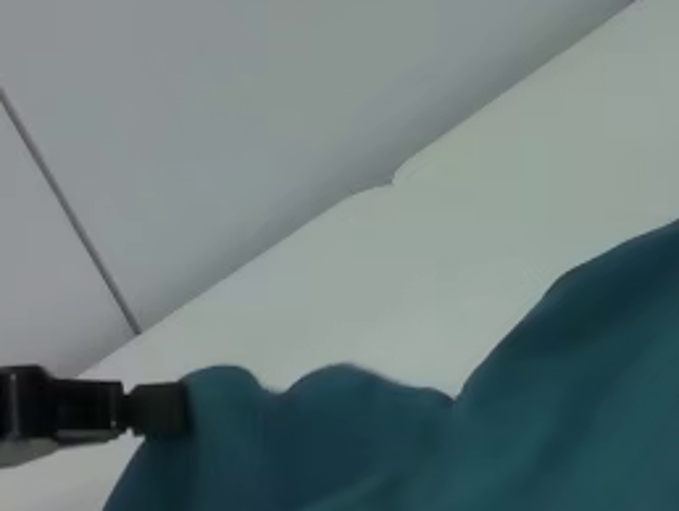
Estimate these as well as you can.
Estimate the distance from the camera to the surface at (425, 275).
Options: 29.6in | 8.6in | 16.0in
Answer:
29.6in
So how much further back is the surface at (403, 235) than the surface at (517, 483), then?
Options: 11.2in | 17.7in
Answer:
11.2in
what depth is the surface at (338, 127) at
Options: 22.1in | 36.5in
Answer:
36.5in
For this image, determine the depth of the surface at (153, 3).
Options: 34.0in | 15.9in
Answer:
34.0in
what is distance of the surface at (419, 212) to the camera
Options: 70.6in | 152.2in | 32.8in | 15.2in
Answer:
32.8in
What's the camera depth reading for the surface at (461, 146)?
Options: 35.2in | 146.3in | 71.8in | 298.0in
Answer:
35.2in
